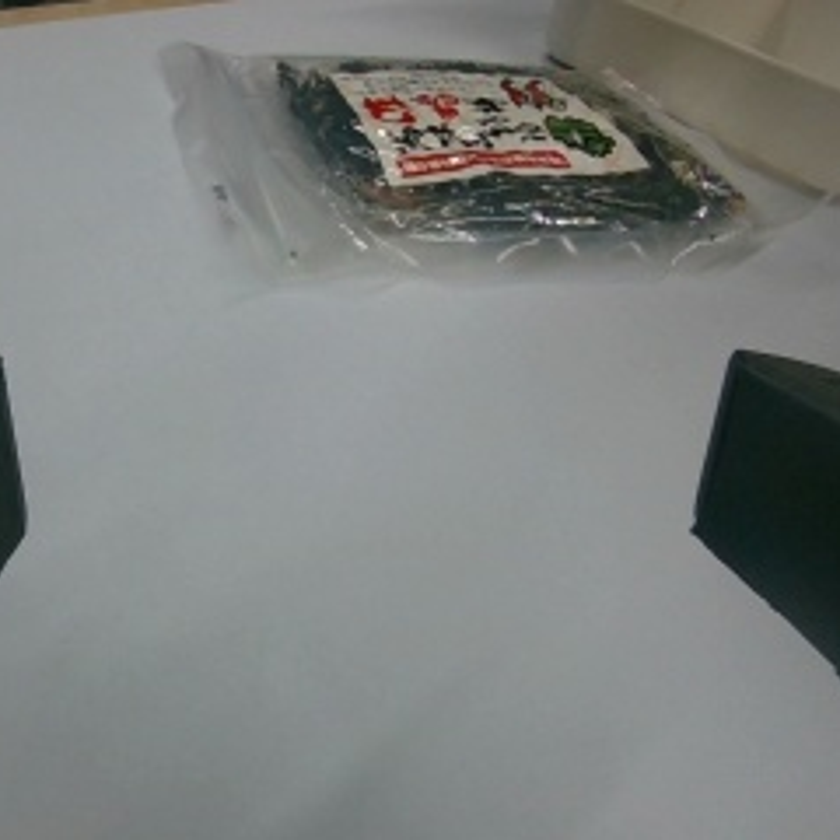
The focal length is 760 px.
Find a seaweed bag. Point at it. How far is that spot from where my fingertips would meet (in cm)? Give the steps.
Where the fingertips would meet: pixel (345, 387), depth ≈ 10.8 cm
Seaweed bag: pixel (439, 166), depth ≈ 31.7 cm
Forward = object depth − fingertip depth = 31.7 − 10.8 = 20.9 cm
Right of the fingertips ≈ 4.9 cm
Down from the fingertips ≈ -10.2 cm
Straight-line distance = √(forward² + right² + down²) = √(20.9² + 4.9² + (-10.2)²) = 23.8 cm
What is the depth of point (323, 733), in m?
0.166
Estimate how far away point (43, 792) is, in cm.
14.9
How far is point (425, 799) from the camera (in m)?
0.159
